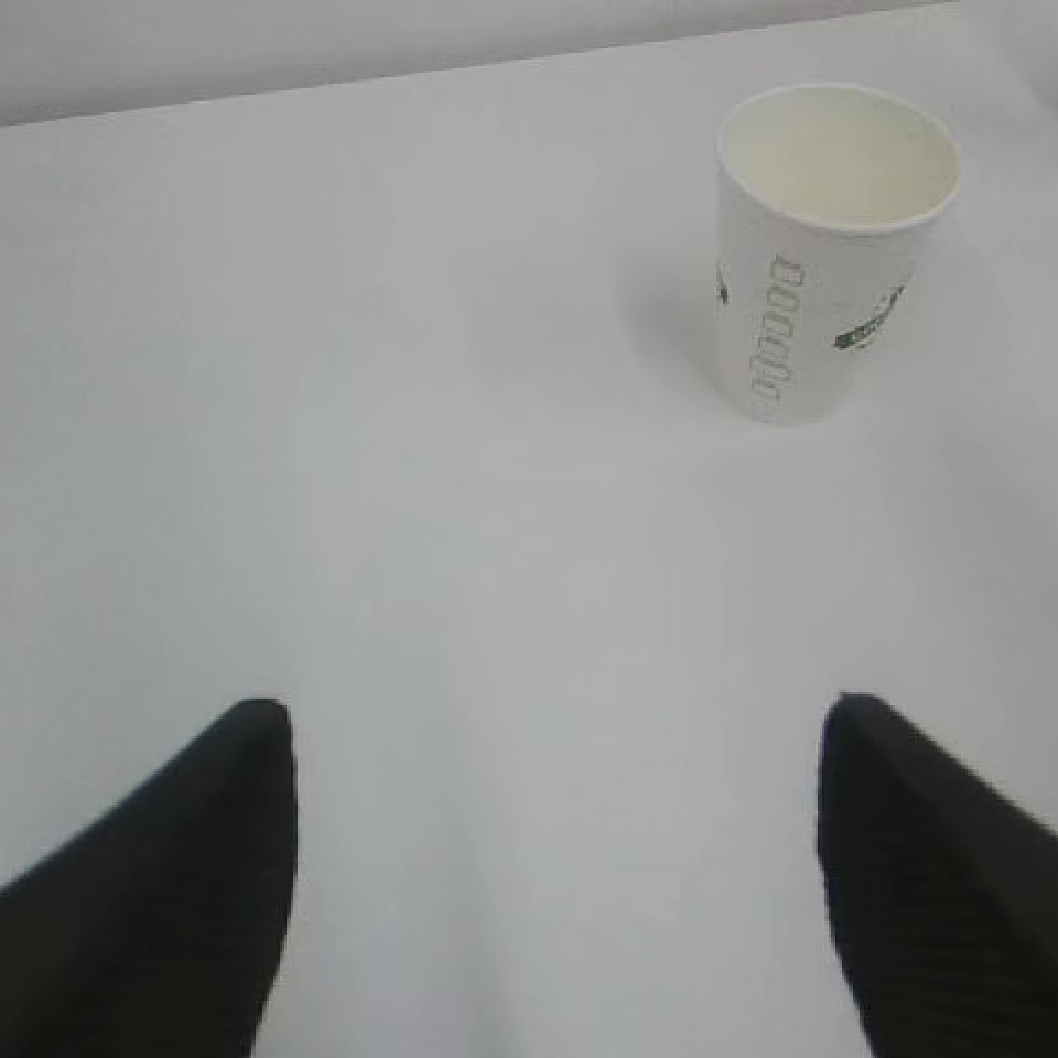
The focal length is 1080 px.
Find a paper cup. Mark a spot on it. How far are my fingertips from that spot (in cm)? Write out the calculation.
Where the fingertips would meet: pixel (558, 778), depth ≈ 12.0 cm
Paper cup: pixel (838, 175), depth ≈ 43.9 cm
Ahead = object depth - fingertip depth = 43.9 - 12.0 = 31.9 cm
Right of the fingertips ≈ 11.9 cm
Down from the fingertips ≈ -16.0 cm
Straight-line distance = √(ahead² + right² + down²) = √(31.9² + 11.9² + (-16.0)²) = 37.6 cm
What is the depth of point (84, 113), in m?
0.638
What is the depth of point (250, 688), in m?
0.395
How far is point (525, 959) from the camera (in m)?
0.335
